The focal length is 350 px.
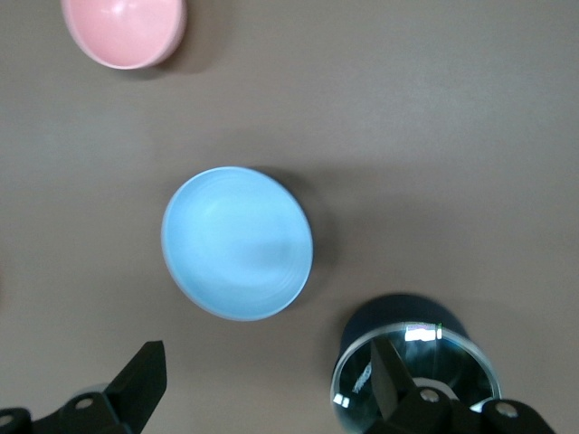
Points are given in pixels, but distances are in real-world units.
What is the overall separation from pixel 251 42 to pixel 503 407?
0.419m

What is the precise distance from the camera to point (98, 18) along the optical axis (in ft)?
1.344

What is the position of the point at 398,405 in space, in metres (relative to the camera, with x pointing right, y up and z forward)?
(0.032, -0.057, 0.106)

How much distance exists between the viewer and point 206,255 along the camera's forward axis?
473 mm

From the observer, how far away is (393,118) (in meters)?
0.395

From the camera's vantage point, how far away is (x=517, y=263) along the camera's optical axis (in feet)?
1.314

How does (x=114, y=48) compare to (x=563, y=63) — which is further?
(x=114, y=48)

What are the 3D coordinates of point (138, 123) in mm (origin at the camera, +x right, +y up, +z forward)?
(-201, 125, 457)

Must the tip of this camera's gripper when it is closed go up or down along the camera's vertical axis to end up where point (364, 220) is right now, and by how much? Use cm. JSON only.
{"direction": "up", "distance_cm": 5.8}

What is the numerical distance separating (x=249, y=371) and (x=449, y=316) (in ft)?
0.929

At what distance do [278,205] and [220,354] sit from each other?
0.789ft

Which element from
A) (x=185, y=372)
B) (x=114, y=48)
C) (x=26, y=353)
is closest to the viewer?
(x=114, y=48)

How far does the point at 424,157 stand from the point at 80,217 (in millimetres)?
474

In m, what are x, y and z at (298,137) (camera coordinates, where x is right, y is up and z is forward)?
(0.008, 0.097, 0.421)

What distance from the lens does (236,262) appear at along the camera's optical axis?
1.539 feet

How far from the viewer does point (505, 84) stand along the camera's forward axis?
36.7cm

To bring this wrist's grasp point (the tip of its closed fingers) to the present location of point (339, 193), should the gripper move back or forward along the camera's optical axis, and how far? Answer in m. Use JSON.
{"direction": "forward", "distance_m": 0.262}

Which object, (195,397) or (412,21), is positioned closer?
(412,21)

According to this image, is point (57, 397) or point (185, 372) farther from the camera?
point (57, 397)

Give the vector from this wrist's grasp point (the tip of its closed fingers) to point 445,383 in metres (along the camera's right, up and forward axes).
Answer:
(0.169, -0.111, 0.194)

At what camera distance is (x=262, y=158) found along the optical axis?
43.6 centimetres

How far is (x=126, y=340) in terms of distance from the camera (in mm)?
532

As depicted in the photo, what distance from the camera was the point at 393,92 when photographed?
39.0cm

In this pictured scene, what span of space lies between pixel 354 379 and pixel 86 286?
16.31 inches

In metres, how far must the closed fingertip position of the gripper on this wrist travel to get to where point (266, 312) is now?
0.301

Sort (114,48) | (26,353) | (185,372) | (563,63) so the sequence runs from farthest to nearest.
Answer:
(26,353)
(185,372)
(114,48)
(563,63)

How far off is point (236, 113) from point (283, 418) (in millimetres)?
431
